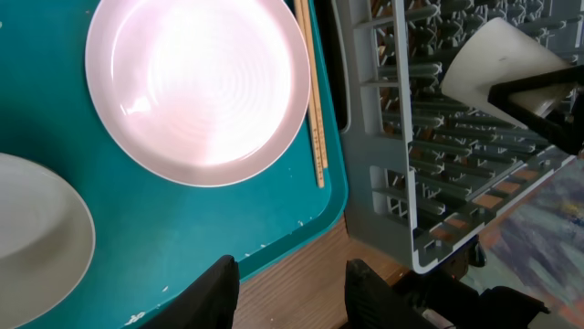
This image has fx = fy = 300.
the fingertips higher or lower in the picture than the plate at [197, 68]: Lower
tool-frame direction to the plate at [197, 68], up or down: Up
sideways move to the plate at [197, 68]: 8.2 cm to the left
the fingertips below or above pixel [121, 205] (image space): Below
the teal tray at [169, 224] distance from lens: 27.6 cm
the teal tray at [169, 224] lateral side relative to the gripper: Left
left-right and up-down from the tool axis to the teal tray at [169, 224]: 11.5 cm to the left and 9.8 cm down
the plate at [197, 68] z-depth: 25.6 cm
